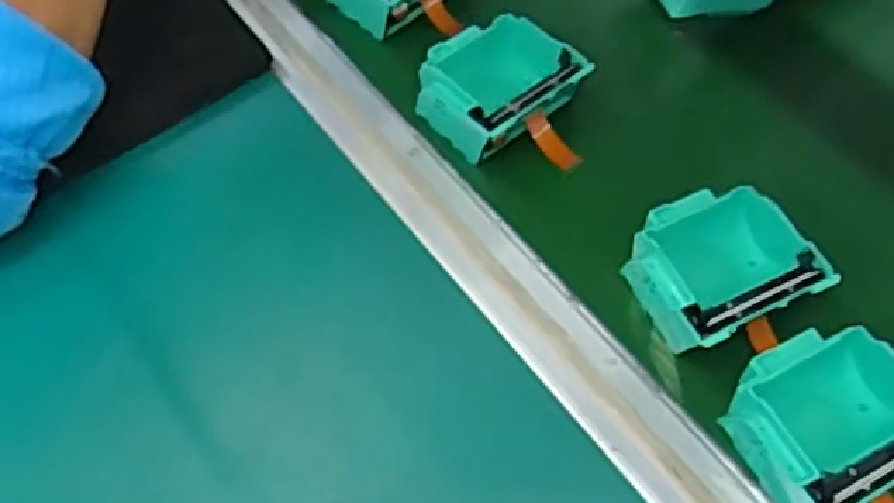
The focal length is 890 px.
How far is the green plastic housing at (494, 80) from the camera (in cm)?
49.0
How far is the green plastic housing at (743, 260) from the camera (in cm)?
42.4
